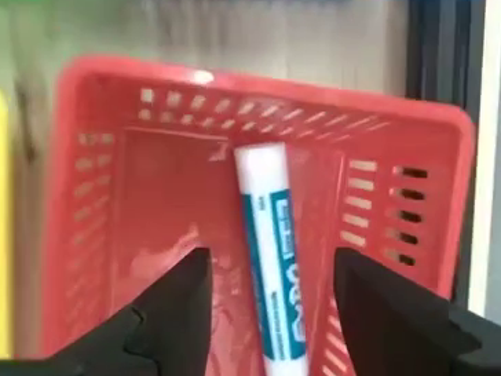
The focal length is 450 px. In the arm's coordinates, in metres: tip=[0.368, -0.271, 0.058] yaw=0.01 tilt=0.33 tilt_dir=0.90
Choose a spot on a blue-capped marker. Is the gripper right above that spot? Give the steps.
Blue-capped marker: pixel (273, 278)
Where the gripper would land: (222, 218)
Offset right in the picture ≈ 0.015 m
Offset up in the picture ≈ -0.019 m
Picture right, in the arm's axes = (cos(yaw), sin(yaw)) = (cos(0.01), sin(0.01)) = (1.000, 0.010)
Picture up, in the arm's axes = (-sin(yaw), cos(yaw)) = (-0.010, 1.000)
Move = offset right * picture right + offset up * picture up = 0.015 * (1.000, 0.010) + (-0.019) * (-0.010, 1.000) = (0.015, -0.019) m
Goal = tip + move = (0.368, -0.271) + (0.015, -0.019) = (0.383, -0.290) m
Length of the move = sqrt(0.015^2 + (-0.019)^2) = 0.024 m
Lined up (within 0.02 m)? 0.024 >= 0.02, so no
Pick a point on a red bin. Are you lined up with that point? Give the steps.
Red bin: pixel (119, 142)
Where the gripper would land: (222, 218)
Offset right in the picture ≈ -0.037 m
Offset up in the picture ≈ 0.028 m
Picture right, in the arm's axes = (cos(yaw), sin(yaw)) = (cos(0.01), sin(0.01)) = (1.000, 0.010)
Picture up, in the arm's axes = (-sin(yaw), cos(yaw)) = (-0.010, 1.000)
Move = offset right * picture right + offset up * picture up = -0.037 * (1.000, 0.010) + 0.028 * (-0.010, 1.000) = (-0.037, 0.028) m
Goal = tip + move = (0.368, -0.271) + (-0.037, 0.028) = (0.331, -0.243) m
Length of the move = sqrt((-0.037)^2 + 0.028^2) = 0.046 m
Lined up (within 0.02 m)? 0.046 >= 0.02, so no
